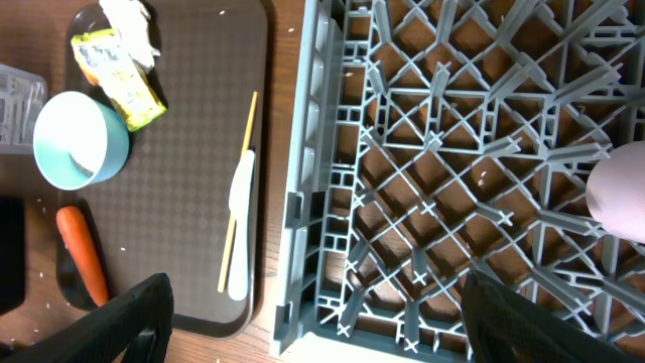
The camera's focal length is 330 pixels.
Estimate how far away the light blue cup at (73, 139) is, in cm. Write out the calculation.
Real size ≈ 12.0 cm
Opposite edges: (34, 152), (123, 123)
Size in the image = √((123 − 34)² + (152 − 123)²) = 94 px
Depth = focal length × real size / size in the image = 330 × 12.0 / 94 = 42.1 cm
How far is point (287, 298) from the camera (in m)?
0.275
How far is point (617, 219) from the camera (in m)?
0.234
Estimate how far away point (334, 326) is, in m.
0.345
